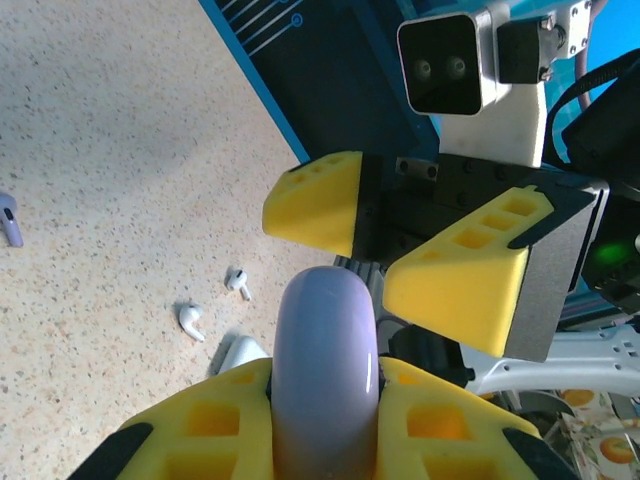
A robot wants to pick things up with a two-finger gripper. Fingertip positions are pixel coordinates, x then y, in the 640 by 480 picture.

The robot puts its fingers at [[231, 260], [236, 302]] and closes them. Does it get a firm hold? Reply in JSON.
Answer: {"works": true}

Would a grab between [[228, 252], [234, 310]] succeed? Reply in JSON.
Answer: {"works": true}

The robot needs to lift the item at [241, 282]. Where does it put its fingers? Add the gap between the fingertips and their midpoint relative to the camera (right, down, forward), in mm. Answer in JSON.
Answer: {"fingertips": [[232, 301], [239, 266]], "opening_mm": 41, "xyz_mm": [-82, 43, 381]}

